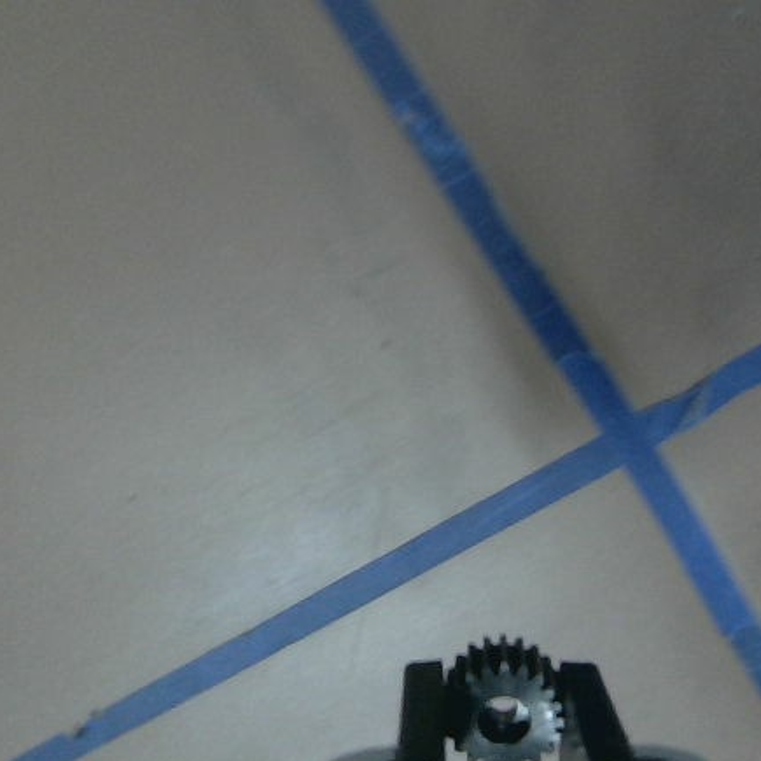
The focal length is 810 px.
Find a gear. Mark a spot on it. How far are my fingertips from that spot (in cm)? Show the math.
Where the fingertips would meet: at (502, 718), depth ≈ 16.0 cm
Gear: at (509, 721), depth ≈ 14.7 cm
Forward = object depth − fingertip depth = 14.7 − 16.0 = -1.3 cm
Right of the fingertips ≈ 0.1 cm
Down from the fingertips ≈ -0.4 cm
Straight-line distance = √(forward² + right² + down²) = √((-1.3)² + 0.1² + (-0.4)²) = 1.4 cm
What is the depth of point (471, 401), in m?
0.210
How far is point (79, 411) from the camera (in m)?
0.218
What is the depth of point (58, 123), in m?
0.197
